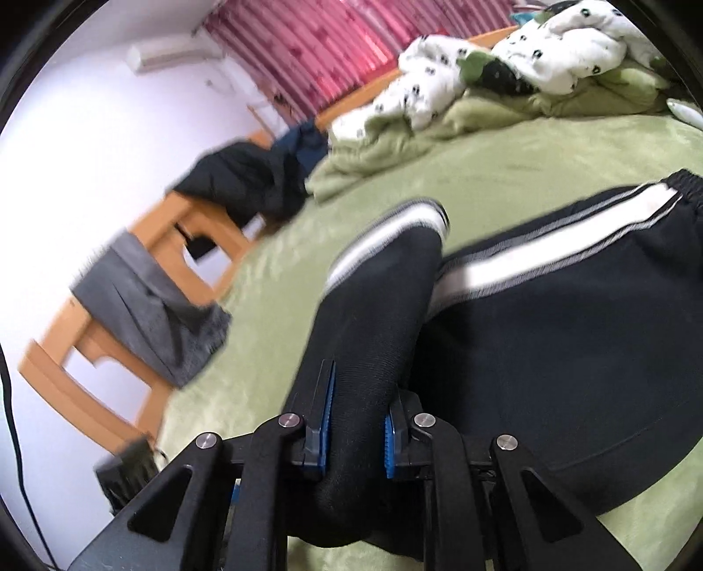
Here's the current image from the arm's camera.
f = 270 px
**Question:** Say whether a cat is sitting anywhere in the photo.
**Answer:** No, there isn't one

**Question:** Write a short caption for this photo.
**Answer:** Gripper grasping black clothing on a bed

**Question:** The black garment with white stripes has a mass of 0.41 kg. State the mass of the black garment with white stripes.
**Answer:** The black garment with white stripes has a mass of 0.41 kg.

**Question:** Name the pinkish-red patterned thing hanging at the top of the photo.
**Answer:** A curtain

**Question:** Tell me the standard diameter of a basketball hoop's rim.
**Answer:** A standard basketball rim is 18 inches, or about 46 cm, in diameter.

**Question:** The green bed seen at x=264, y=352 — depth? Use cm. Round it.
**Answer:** 43 cm

